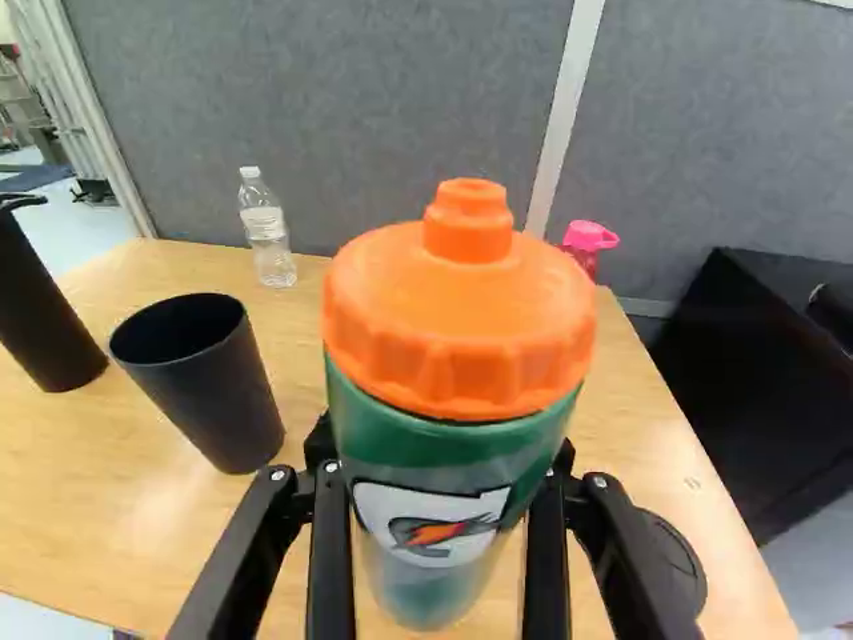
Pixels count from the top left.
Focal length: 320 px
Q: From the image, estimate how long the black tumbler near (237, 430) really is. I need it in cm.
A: 17.5
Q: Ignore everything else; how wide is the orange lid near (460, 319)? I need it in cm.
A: 5.5
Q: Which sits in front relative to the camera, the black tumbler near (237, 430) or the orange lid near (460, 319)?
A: orange lid
